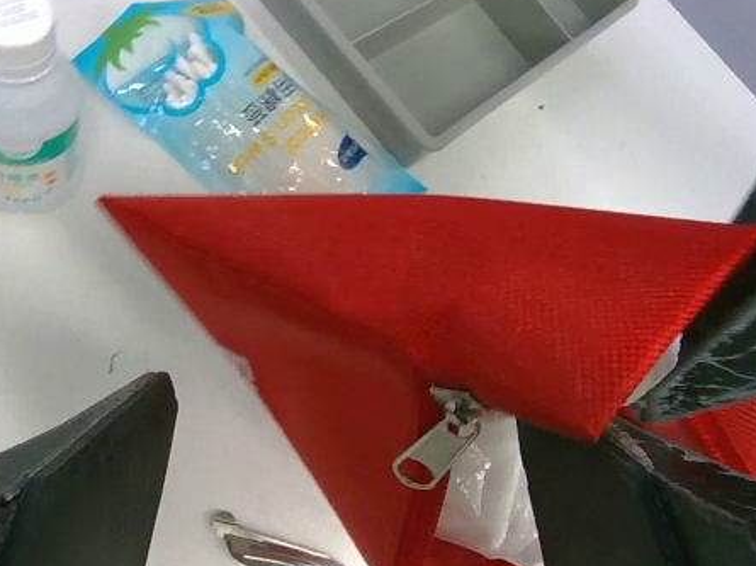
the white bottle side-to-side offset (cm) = left 11.1
